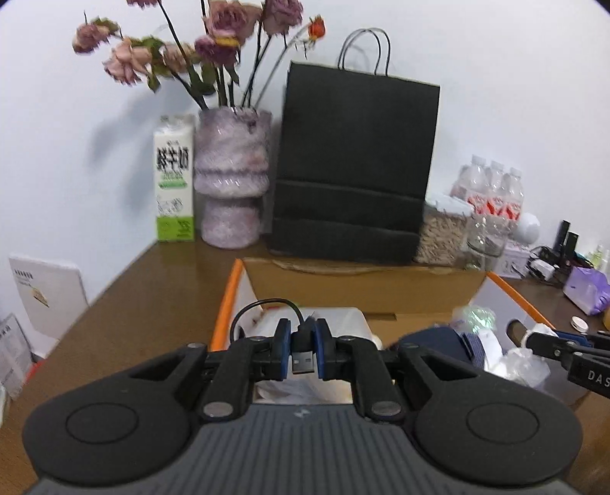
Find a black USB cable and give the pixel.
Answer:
(303,357)

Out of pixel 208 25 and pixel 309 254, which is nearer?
pixel 208 25

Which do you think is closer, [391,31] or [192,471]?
[192,471]

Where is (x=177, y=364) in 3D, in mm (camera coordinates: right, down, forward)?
(-42, 38, 81)

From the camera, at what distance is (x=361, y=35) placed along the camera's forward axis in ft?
1.48

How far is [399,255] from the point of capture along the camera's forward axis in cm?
50.1

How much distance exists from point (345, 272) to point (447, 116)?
0.45m

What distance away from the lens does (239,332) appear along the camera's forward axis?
0.22 meters

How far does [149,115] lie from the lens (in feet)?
1.66

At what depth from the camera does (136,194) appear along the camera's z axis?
0.57m

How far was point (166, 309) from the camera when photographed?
321 mm

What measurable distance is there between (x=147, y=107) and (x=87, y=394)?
0.63 m

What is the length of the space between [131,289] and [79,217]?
448 mm

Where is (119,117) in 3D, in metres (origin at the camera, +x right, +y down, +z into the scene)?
(-0.418, -0.297, 0.499)

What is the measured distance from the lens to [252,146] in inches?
17.13

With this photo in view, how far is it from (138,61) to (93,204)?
1.459ft

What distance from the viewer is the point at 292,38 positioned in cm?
44.9

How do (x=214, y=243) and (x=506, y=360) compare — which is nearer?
(x=506, y=360)
